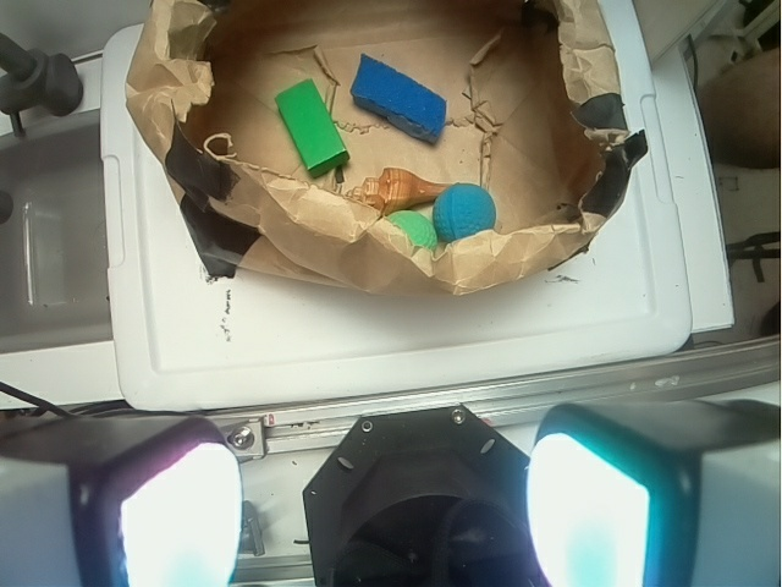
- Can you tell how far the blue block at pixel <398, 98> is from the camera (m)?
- ~0.269m.
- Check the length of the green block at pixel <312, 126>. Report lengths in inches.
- ~2.5in.
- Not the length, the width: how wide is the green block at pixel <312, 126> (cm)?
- ~2.8cm.
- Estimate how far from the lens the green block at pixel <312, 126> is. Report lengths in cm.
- ~26.5cm.
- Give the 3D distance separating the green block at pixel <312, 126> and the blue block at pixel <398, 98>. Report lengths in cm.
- ~6.2cm.
